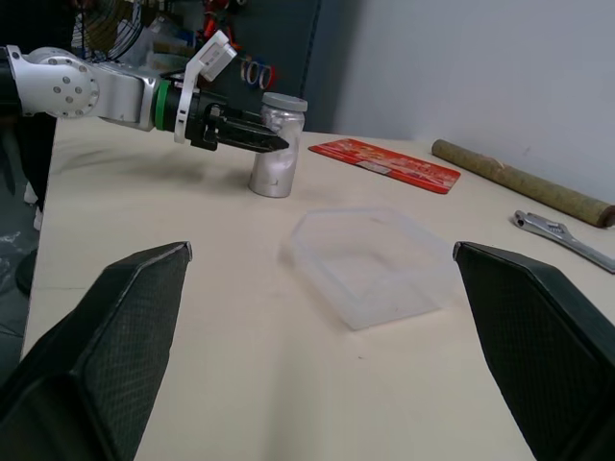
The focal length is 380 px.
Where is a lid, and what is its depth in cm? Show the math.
Pixel: (289, 103)
Edges: (263, 97), (307, 107)
Apparent size = sqrt((307 - 263)**2 + (107 - 97)**2) = 45 px
Physical size ~ 4.9 cm
Distance = focal length * physical size / apparent size = 380 * 4.9 / 45 = 41.4 cm
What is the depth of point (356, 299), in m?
0.261
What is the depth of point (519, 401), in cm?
7.4
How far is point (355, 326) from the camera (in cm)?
26.2
